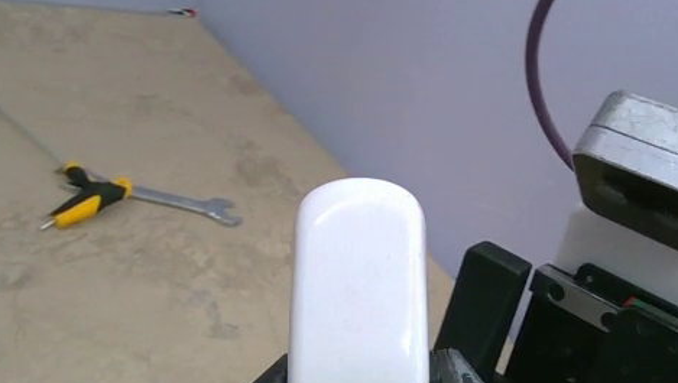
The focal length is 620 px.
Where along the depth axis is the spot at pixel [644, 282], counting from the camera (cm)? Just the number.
19.0

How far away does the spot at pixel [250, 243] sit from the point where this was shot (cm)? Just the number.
64.0

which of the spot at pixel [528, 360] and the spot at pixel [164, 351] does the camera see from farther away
spot at pixel [164, 351]

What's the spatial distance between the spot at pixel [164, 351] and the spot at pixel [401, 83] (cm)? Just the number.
47.7

